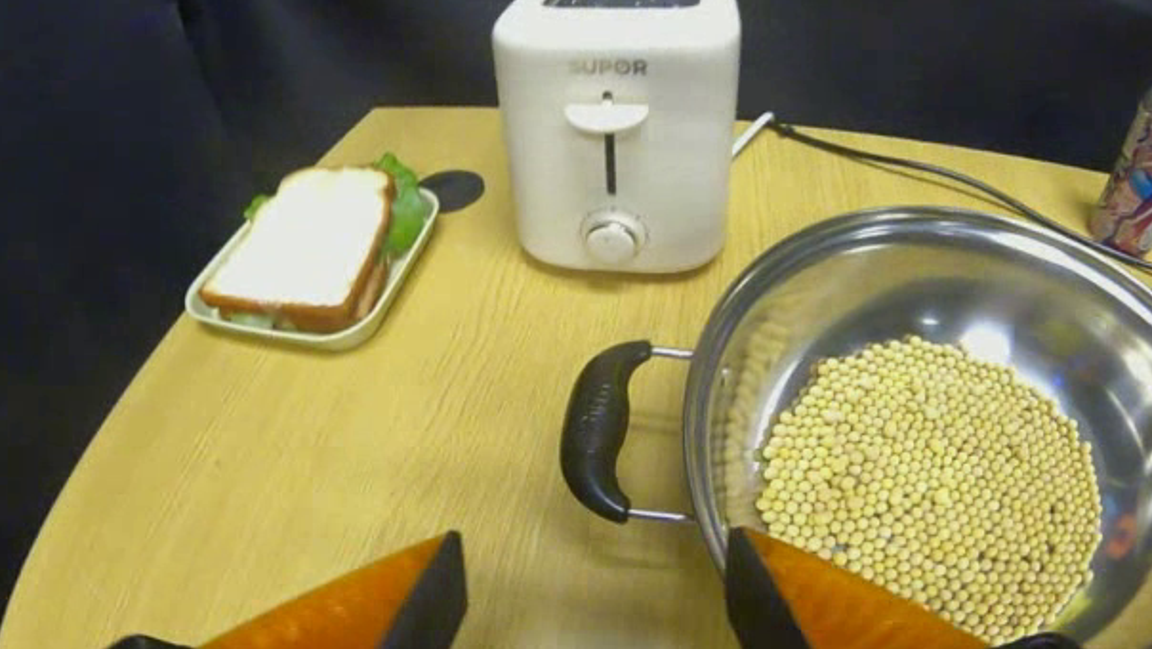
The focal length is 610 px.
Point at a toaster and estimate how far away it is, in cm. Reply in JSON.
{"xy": [613, 42], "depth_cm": 24.6}
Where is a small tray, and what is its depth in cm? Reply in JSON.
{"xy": [258, 329], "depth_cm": 29.7}
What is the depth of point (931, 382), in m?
0.281
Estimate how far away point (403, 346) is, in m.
0.311
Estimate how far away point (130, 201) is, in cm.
48.9
